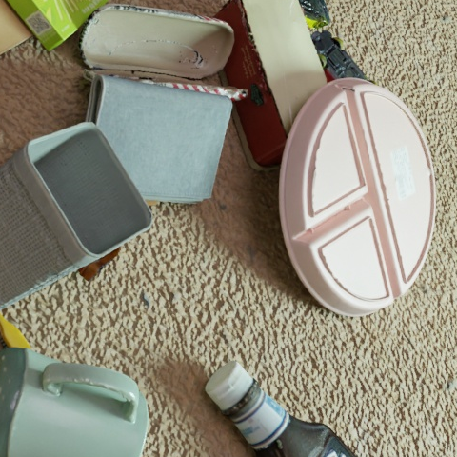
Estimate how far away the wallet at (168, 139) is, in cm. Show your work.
Edge pixels: (86, 119), (223, 146)
True size ≈ 11.9 cm
Apparent size = sqrt((223 - 86)^2 + (146 - 119)^2) = 140 px
Focal length ≈ 870 px
Distance = focal length * true size / apparent size = 870 * 11.9 / 140 = 74.0 cm
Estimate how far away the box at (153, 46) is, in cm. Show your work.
Edge pixels: (84, 63), (248, 91)
True size ≈ 15.1 cm
Apparent size = sqrt((248 - 84)^2 + (91 - 63)^2) = 166 px
Distance = focal length * true size / apparent size = 870 * 15.1 / 166 = 79.1 cm
